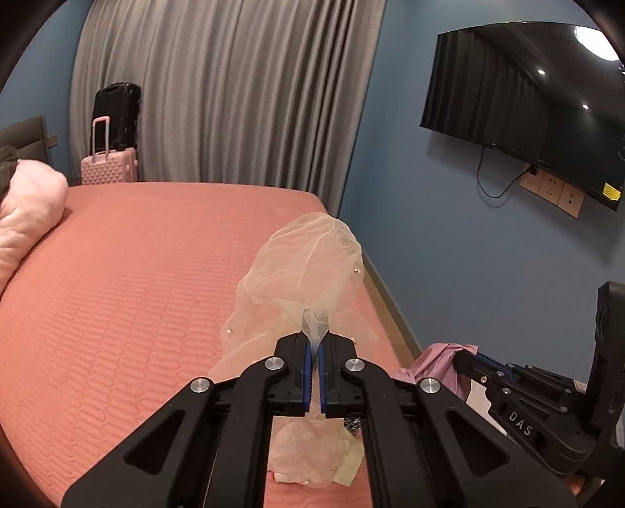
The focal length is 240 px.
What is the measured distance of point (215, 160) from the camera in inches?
56.21

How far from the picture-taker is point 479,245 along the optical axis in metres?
0.757

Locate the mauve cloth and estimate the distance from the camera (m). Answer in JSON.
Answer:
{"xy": [441, 354], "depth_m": 0.169}

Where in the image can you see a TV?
(520, 101)

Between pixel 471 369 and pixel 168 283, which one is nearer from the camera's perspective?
pixel 471 369

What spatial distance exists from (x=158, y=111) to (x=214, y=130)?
1.578 ft

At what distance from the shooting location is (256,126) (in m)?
1.402

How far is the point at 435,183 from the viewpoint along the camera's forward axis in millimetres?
1002

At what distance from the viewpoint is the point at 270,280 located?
145mm

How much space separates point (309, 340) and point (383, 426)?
57 millimetres

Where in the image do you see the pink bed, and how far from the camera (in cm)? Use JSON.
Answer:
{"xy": [137, 273], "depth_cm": 50.5}

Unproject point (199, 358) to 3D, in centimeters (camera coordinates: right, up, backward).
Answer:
(-21.1, -18.7, -37.1)

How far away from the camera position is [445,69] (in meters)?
0.694

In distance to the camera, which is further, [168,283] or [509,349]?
[509,349]

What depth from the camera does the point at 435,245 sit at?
1006 millimetres

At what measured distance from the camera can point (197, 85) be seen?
1.104m

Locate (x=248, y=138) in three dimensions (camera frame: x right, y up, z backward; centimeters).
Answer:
(-45.3, 77.5, -142.3)

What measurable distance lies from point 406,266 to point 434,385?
1246mm

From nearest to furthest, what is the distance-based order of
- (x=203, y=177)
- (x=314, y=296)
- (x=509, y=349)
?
(x=314, y=296) → (x=509, y=349) → (x=203, y=177)

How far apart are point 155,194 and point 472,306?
145.2 cm
